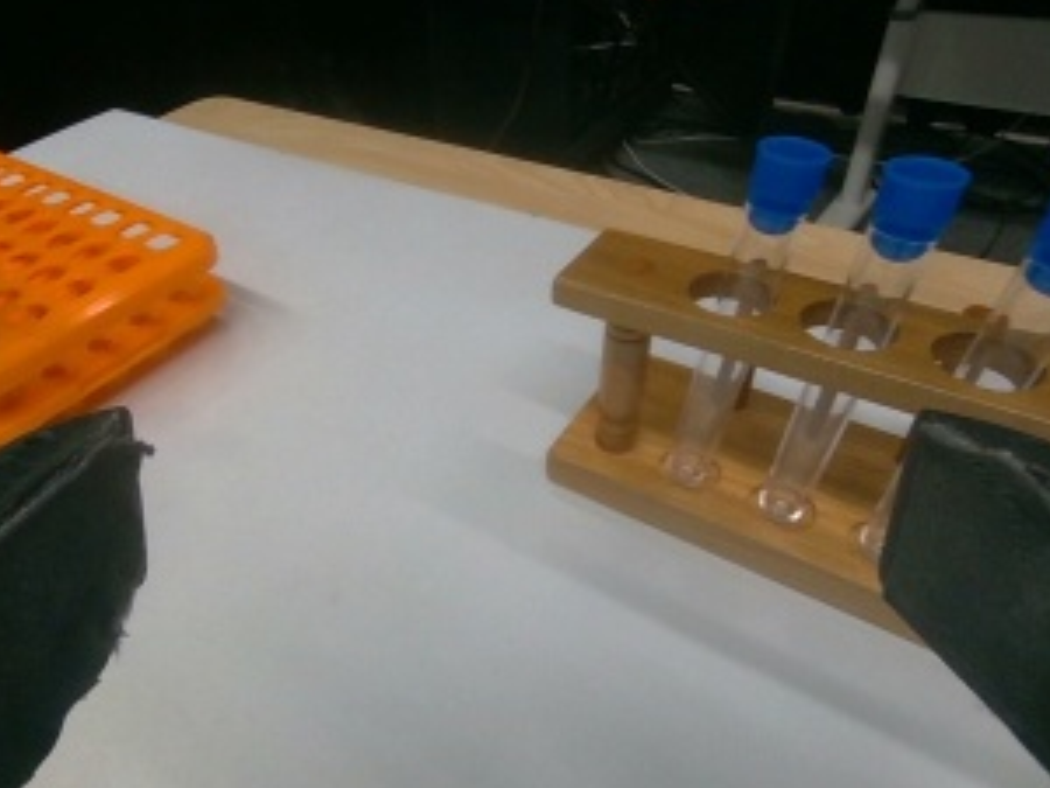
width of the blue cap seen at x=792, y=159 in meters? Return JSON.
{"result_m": 0.014}
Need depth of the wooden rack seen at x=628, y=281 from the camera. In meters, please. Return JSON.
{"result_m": 0.213}
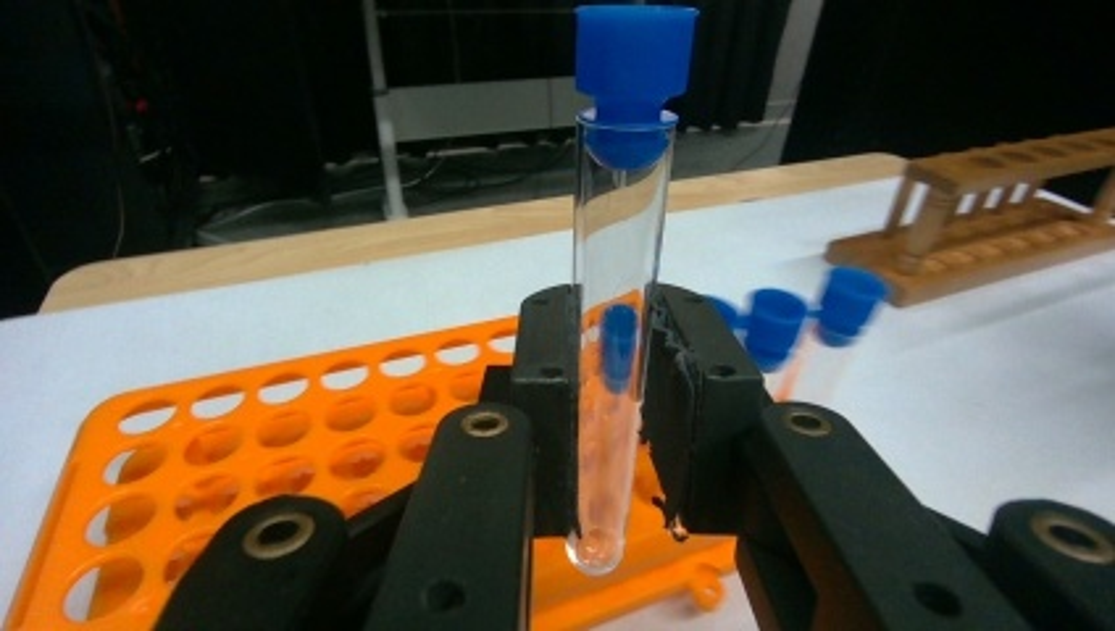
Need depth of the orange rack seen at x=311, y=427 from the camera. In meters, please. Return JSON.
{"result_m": 0.201}
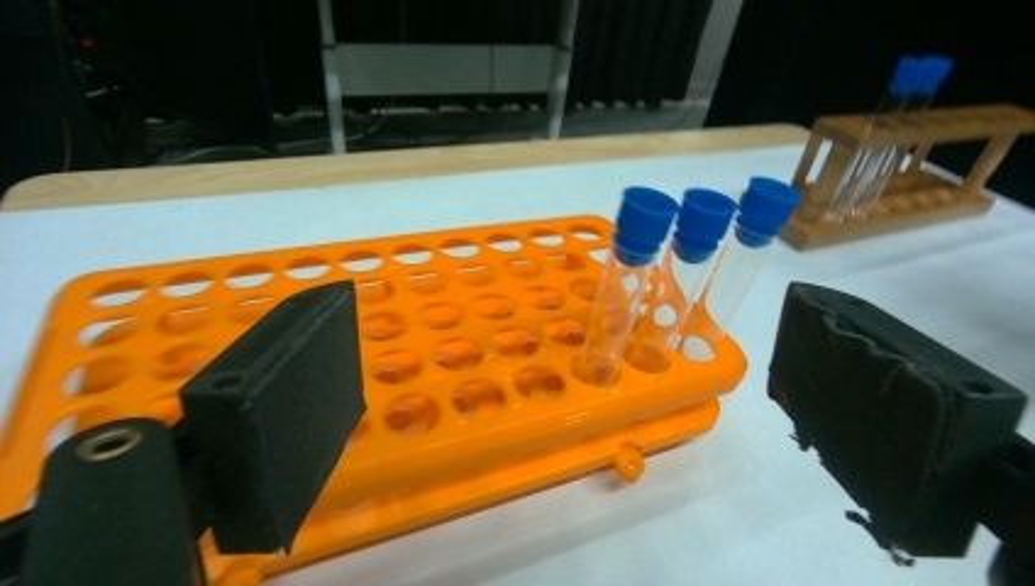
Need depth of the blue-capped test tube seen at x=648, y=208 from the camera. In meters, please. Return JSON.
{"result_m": 0.147}
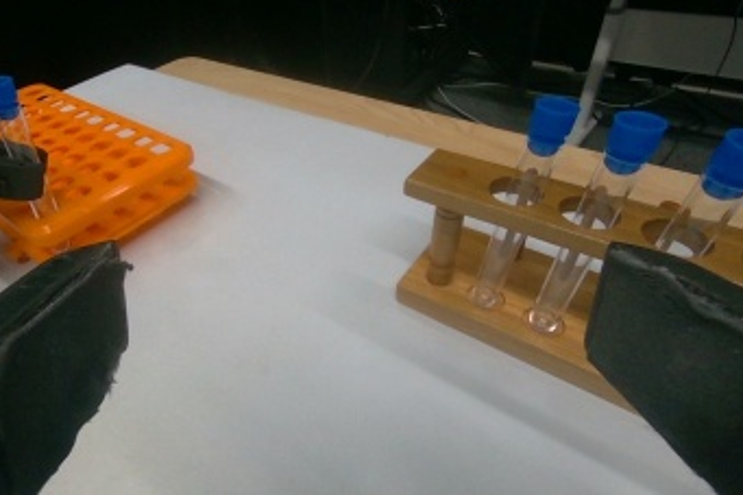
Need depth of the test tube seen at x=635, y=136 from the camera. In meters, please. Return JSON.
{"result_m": 0.165}
